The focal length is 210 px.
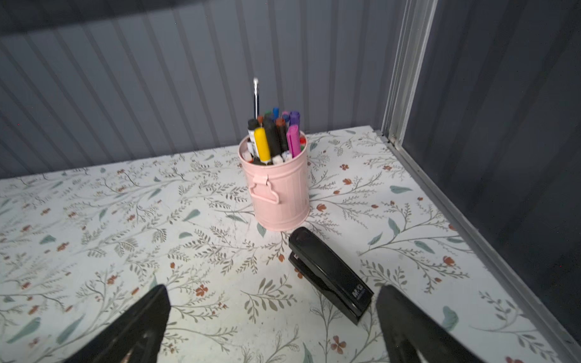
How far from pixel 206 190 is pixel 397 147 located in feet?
1.358

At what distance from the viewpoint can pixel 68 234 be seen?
1.110ft

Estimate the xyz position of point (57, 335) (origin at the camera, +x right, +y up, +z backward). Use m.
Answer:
(-0.268, -0.166, -0.230)

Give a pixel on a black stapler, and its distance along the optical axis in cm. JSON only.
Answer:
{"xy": [331, 272], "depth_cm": 22.3}

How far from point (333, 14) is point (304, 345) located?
45.9 cm

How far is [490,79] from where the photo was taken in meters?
0.291

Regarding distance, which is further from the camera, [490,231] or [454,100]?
[454,100]

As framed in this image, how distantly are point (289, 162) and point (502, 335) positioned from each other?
251 mm

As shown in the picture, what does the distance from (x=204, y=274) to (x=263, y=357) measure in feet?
0.387

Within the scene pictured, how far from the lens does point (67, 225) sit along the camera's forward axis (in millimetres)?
353

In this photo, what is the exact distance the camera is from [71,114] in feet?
1.426

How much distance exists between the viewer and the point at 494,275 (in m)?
0.254

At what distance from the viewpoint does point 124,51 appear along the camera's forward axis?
0.376 meters

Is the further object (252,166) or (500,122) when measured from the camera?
(500,122)

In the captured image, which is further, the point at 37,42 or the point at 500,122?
the point at 37,42

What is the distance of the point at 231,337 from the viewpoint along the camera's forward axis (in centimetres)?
22.3

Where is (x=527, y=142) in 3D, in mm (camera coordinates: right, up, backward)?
(270, 42, -263)

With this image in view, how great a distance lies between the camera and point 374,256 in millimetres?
277
